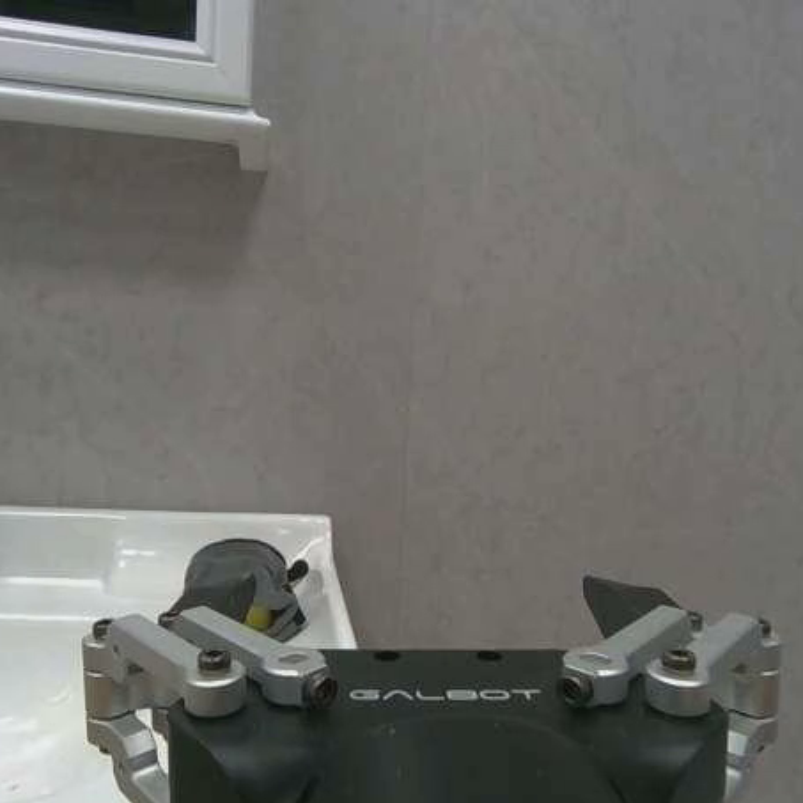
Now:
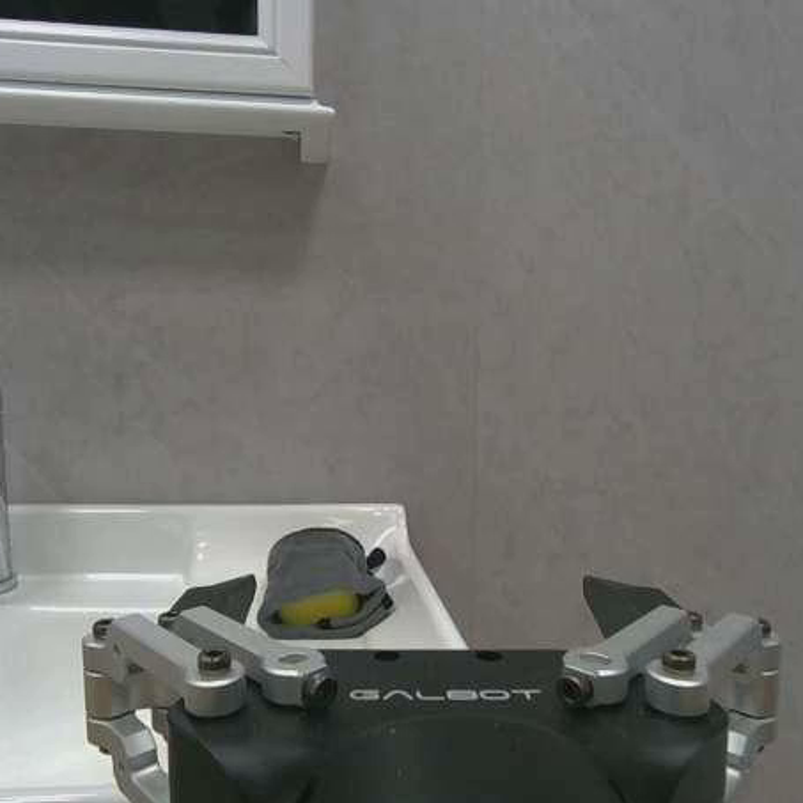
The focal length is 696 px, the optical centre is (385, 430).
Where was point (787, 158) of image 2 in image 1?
[721, 191]
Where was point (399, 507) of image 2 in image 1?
[326, 519]
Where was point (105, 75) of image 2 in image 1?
[34, 72]
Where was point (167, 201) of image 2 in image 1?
[101, 201]
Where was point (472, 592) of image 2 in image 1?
[397, 605]
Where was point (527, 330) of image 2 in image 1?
[461, 347]
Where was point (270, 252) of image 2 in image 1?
[205, 258]
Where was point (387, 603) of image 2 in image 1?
[299, 619]
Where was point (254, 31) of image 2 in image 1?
[190, 36]
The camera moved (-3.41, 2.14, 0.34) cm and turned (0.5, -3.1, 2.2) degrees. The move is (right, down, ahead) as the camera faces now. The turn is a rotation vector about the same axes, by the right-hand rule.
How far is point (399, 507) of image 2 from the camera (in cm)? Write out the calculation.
Same point in image 1: (326, 519)
Lens distortion: small
With the camera's turn undone = (326, 519) rotated by (-0.5, 3.1, -2.2) degrees = (367, 526)
Disparity in x = 367 - 399 = -32 px
Pixels from centre = 367 - 385 = -18 px
Depth = (focal length * move right - pixels from centre * move ahead) / disparity = (696 * (-3.41) - (-18) * 0.34) / (-32) = (-2373.36 - (-6.12)) / (-32) = -2367.24 / (-32) = 74.0 cm
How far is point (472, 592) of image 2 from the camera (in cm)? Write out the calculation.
Same point in image 1: (397, 605)
Lens distortion: small
With the camera's turn undone = (397, 605) rotated by (-0.5, 3.1, -2.2) degrees = (442, 611)
Disparity in x = 442 - 472 = -30 px
Pixels from centre = 442 - 385 = 57 px
Depth = (focal length * move right - pixels from centre * move ahead) / disparity = (696 * (-3.41) - 57 * 0.34) / (-30) = (-2373.36 - 19.38) / (-30) = -2392.74 / (-30) = 79.8 cm
